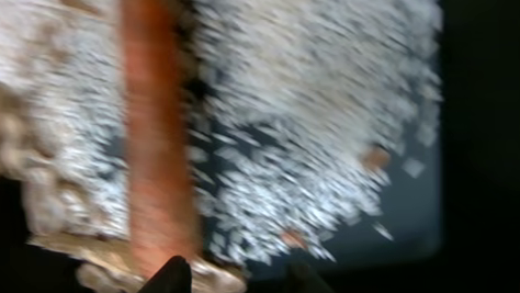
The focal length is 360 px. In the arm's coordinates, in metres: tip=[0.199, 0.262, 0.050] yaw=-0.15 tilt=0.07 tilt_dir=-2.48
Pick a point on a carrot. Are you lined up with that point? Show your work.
Carrot: at (164, 218)
Where the gripper would land: (243, 170)
Error right in the picture ≈ -0.027 m
Error up in the picture ≈ -0.008 m
Picture right, in the arm's axes = (cos(yaw), sin(yaw)) = (cos(-0.15), sin(-0.15)) = (0.989, -0.149)
Picture up, in the arm's axes = (-sin(yaw), cos(yaw)) = (0.149, 0.989)
Move = error right * picture right + error up * picture up = -0.027 * (0.989, -0.149) + (-0.008) * (0.149, 0.989) = (-0.028, -0.004) m
Target = tip + move = (0.199, 0.262) + (-0.028, -0.004) = (0.171, 0.258) m
Distance to move = sqrt((-0.028)^2 + (-0.004)^2) = 0.028 m
Lined up (within 0.02 m)? 0.028 >= 0.02, so no
